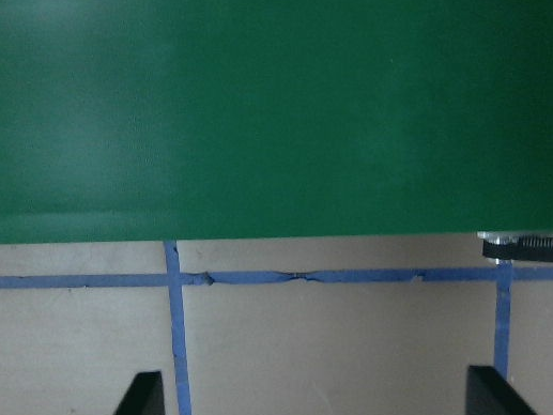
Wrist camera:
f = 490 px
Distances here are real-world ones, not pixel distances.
Straight-line distance, point [480, 114] to point [179, 338]: 26.3 centimetres.
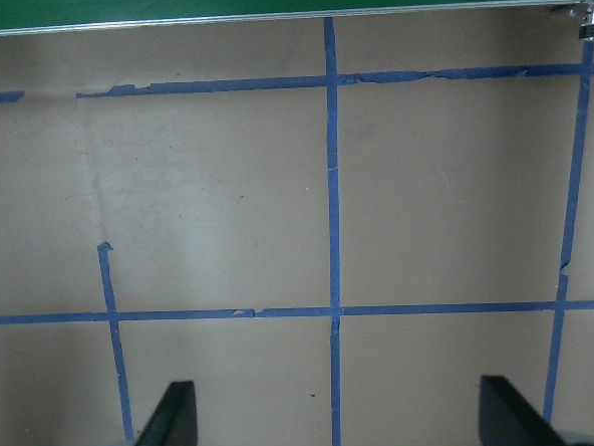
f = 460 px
Straight-line distance, point [344, 203] to point [416, 57]: 15.4 centimetres.
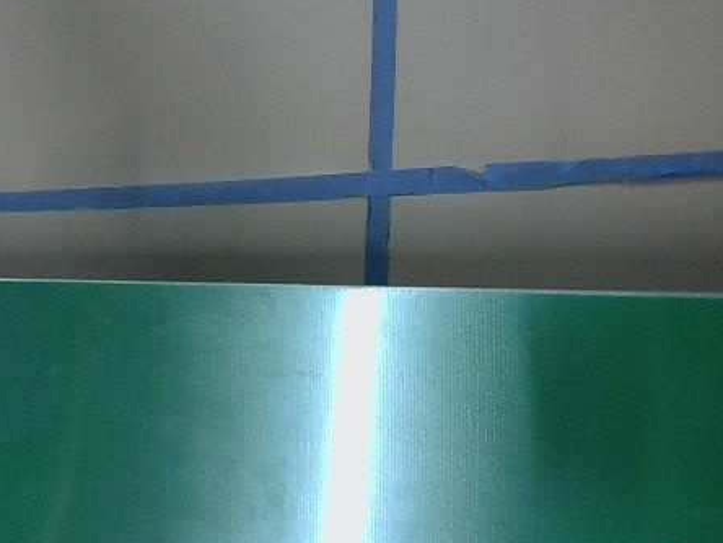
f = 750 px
Straight-line distance, point [440, 304] to point [705, 235]: 9.7 centimetres.
